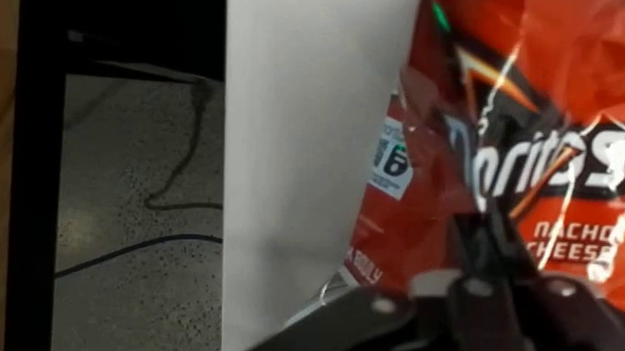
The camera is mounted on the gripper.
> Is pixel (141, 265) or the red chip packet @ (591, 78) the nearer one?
red chip packet @ (591, 78)
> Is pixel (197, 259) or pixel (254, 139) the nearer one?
pixel (254, 139)
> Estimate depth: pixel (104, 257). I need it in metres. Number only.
1.24
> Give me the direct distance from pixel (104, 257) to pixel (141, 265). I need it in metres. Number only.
0.07
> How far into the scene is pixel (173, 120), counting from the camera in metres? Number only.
1.22
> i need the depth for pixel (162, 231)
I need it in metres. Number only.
1.23
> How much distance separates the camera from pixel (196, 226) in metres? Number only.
1.22
